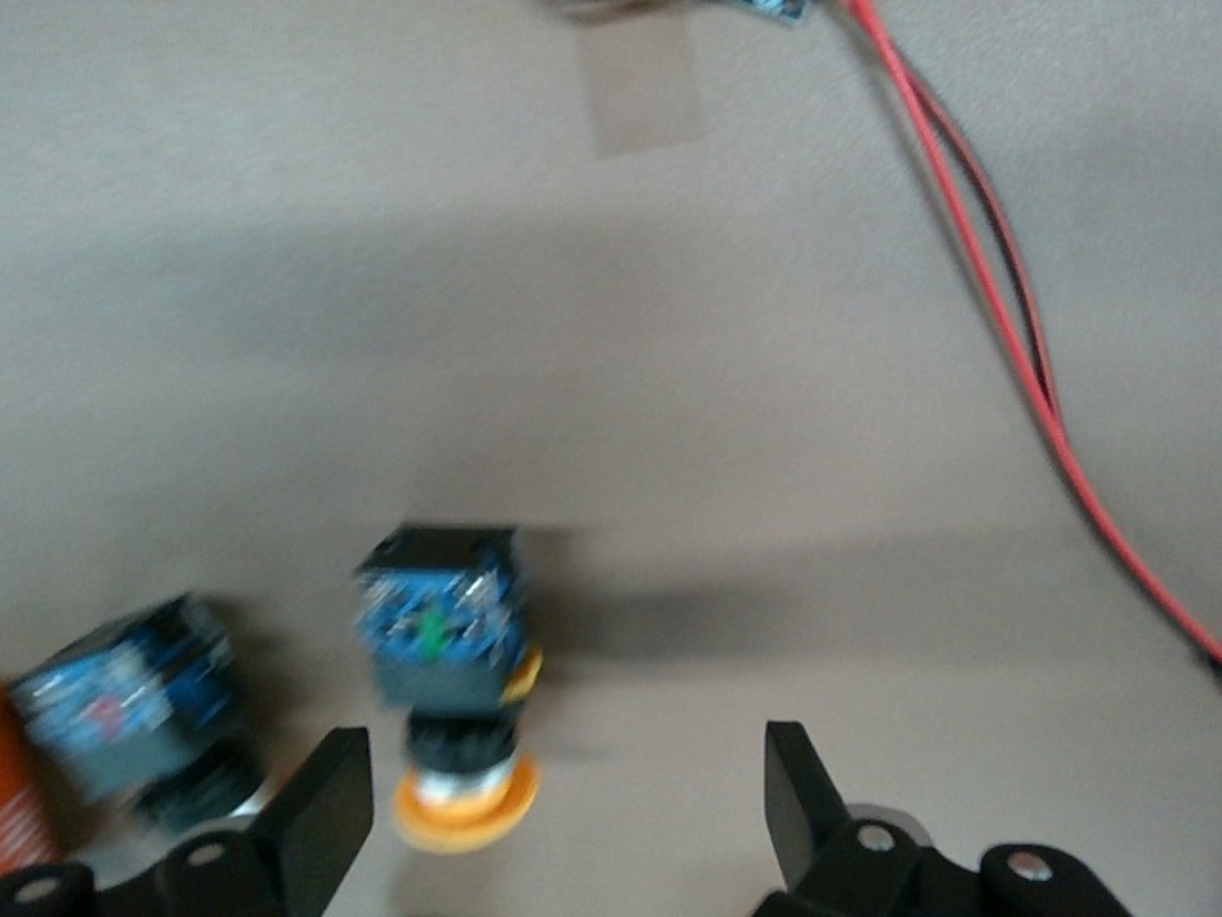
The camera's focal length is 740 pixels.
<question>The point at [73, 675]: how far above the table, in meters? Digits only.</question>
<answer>0.029</answer>
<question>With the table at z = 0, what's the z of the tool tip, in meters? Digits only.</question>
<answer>0.046</answer>
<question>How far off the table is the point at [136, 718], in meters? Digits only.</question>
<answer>0.028</answer>
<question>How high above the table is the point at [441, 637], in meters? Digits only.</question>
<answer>0.028</answer>
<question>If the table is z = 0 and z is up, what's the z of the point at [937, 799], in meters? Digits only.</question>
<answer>0.000</answer>
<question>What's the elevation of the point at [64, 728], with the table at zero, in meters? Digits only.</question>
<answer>0.030</answer>
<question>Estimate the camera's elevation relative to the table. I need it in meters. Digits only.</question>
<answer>0.175</answer>
